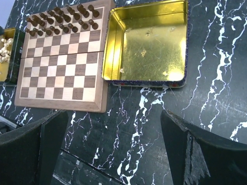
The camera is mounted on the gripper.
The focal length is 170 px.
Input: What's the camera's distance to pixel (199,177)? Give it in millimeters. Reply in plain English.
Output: 79 mm.
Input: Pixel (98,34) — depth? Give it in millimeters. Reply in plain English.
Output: Maybe 414 mm.
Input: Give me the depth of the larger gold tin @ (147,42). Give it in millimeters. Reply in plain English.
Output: Maybe 387 mm.
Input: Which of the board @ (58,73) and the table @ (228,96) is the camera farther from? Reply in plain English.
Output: The board is more distant.
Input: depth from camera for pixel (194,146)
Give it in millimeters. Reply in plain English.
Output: Approximately 84 mm.
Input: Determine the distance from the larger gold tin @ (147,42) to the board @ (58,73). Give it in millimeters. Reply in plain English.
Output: Estimated: 241 mm.
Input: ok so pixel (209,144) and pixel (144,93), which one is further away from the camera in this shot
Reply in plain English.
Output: I think pixel (144,93).
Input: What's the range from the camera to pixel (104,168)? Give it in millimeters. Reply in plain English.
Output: About 378 mm from the camera.
